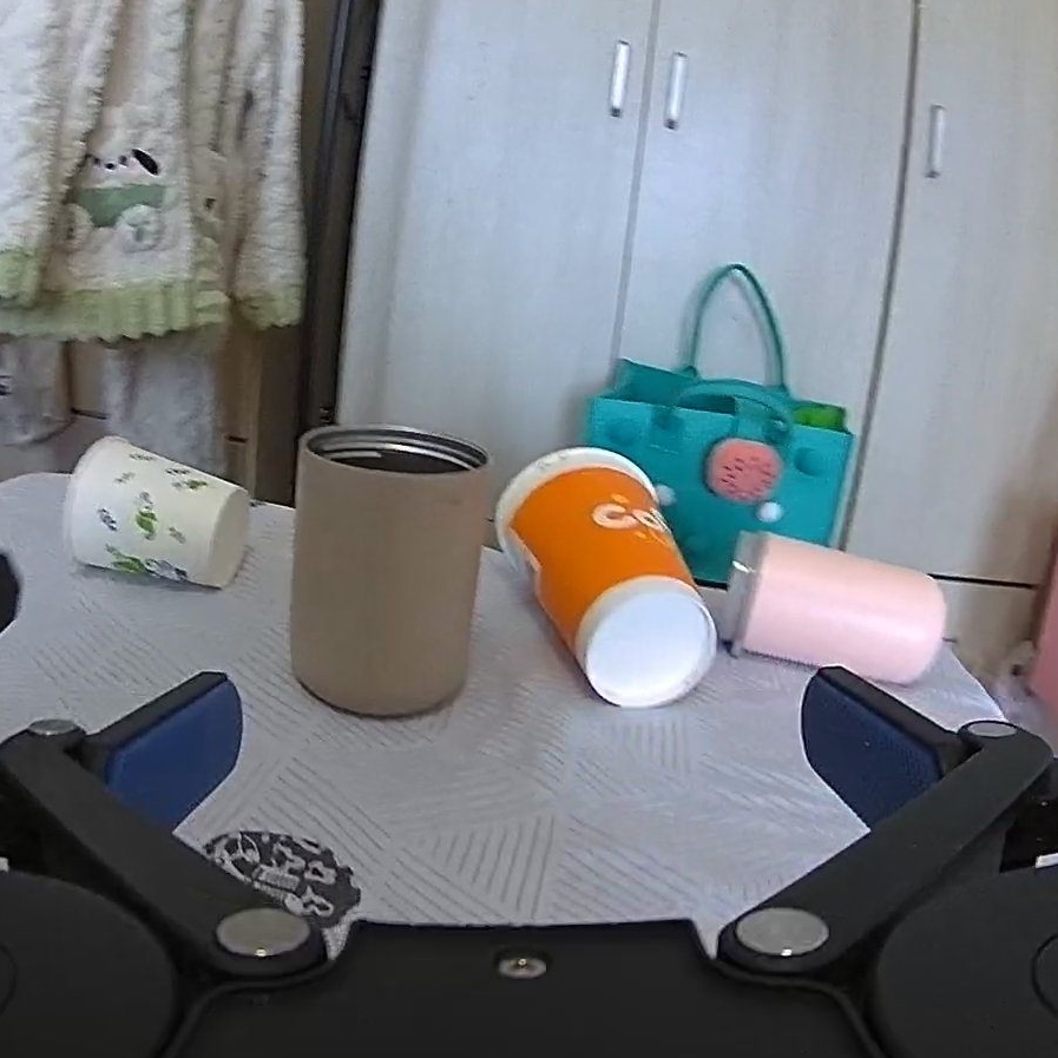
To widen the gap between the orange paper cup and the brown tumbler at 393,506 by moving only the brown tumbler at 393,506, should it be shoved left or right in the image? -> left
Suppose the pink tumbler at 800,603 gets towed away from the brown tumbler at 393,506. Which side of the pink tumbler at 800,603 is at the front, right or left? -> right
Would the claim 'the orange paper cup sits to the left of the pink tumbler at 800,603 from the camera's view' be a mistake? -> no
